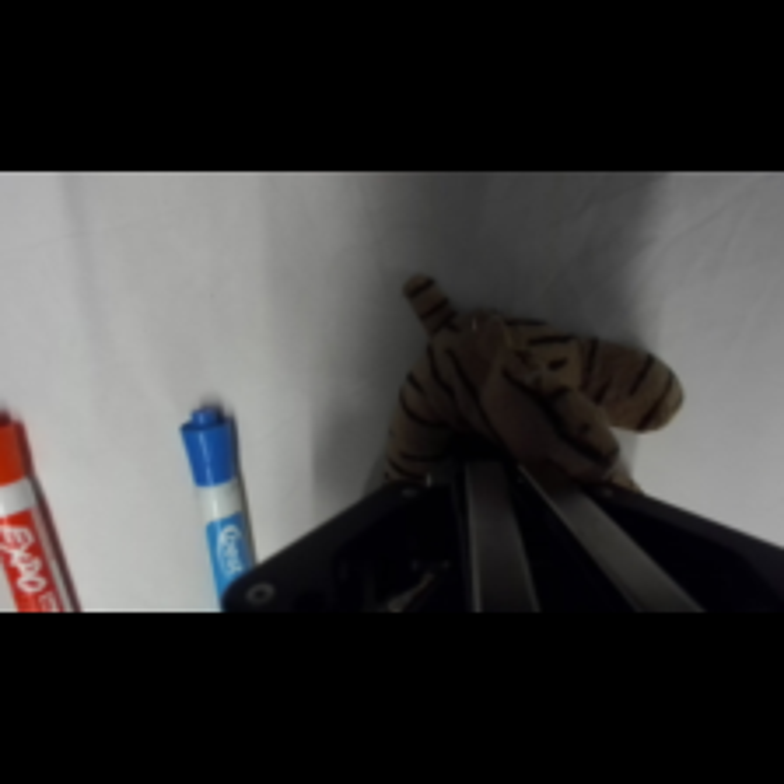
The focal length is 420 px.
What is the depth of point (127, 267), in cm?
16.0
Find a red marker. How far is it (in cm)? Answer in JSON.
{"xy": [29, 558], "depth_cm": 18.0}
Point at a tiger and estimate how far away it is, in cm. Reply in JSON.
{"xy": [537, 390], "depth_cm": 12.3}
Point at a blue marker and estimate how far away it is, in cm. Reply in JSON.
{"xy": [208, 435], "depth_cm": 16.4}
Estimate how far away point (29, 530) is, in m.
0.179
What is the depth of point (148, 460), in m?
0.179
